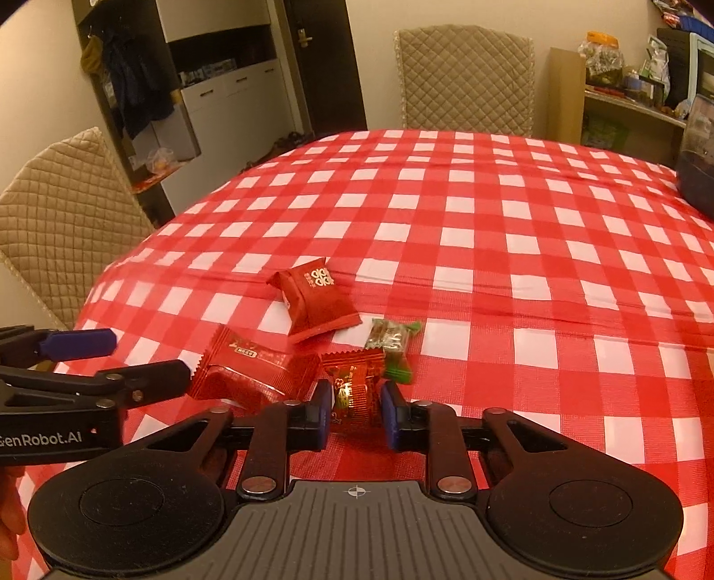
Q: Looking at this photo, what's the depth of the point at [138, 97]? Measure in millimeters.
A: 1348
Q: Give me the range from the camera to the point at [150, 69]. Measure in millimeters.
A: 1314
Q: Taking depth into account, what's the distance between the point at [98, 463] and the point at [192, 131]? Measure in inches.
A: 89.7
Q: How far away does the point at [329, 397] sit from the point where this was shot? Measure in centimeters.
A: 11.4
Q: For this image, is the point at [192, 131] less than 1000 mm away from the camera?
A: no
